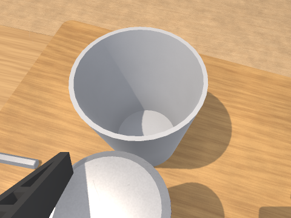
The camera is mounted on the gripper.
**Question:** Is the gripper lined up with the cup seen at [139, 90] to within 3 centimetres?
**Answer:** nope

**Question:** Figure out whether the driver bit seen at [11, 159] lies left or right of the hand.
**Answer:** Left, judging by the image.

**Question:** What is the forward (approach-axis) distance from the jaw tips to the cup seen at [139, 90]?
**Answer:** 14 centimetres.

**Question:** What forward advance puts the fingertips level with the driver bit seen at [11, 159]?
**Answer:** I'd say 10 centimetres.

